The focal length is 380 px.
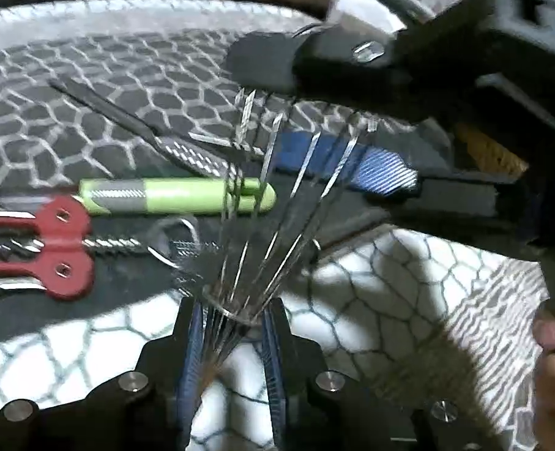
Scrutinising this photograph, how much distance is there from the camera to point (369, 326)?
218 mm

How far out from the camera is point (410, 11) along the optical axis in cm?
40.7

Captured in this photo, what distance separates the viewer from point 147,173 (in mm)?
241

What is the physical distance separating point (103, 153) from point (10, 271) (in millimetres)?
117

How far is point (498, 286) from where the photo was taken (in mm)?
285

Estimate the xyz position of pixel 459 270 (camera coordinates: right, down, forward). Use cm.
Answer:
(14.9, 3.7, 28.2)

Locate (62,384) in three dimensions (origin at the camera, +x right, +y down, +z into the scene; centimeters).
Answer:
(-9.4, 7.3, 13.9)

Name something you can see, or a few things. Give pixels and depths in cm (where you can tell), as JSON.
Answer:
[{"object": "slim metal utensil", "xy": [171, 146], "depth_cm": 26.5}, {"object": "red corkscrew", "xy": [11, 248], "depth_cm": 15.9}, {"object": "wire whisk", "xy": [281, 198]}]

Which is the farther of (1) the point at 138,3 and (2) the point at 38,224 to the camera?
(1) the point at 138,3

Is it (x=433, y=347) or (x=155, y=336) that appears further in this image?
(x=433, y=347)

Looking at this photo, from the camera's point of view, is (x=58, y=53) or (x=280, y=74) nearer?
(x=280, y=74)

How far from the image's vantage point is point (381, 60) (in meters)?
0.084

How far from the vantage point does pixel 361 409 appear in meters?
0.075

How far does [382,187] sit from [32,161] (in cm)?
21.9

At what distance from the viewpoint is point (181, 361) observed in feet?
0.294

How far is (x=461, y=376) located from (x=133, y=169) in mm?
260

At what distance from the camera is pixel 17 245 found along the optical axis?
161 mm

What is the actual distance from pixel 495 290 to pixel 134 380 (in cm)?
30.0
